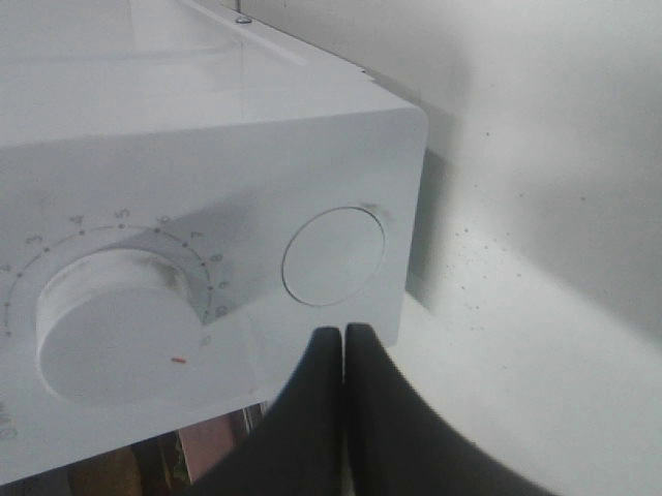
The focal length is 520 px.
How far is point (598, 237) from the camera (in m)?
0.126
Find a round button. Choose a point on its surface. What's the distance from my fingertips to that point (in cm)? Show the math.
Where the fingertips would meet: at (332, 363), depth ≈ 12.0 cm
Round button: at (333, 256), depth ≈ 15.8 cm
Forward = object depth − fingertip depth = 15.8 − 12.0 = 3.8 cm
Right of the fingertips ≈ 0.0 cm
Down from the fingertips ≈ -2.3 cm
Total distance = √(forward² + right² + down²) = √(3.8² + 0.0² + (-2.3)²) = 4.4 cm
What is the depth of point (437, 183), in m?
0.183
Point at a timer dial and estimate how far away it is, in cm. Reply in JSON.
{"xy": [109, 327], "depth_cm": 11.7}
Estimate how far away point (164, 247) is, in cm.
13.1
